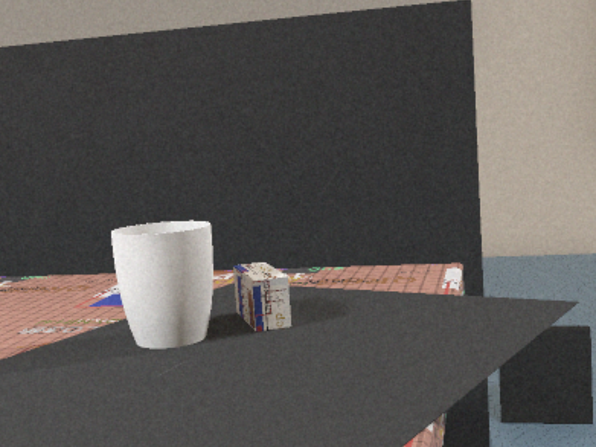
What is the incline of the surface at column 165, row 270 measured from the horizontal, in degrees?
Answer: 87°
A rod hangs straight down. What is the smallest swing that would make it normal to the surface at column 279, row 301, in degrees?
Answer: 90°
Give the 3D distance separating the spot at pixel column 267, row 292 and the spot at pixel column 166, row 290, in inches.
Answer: 2.5 inches
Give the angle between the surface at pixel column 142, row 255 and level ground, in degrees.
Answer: 89°
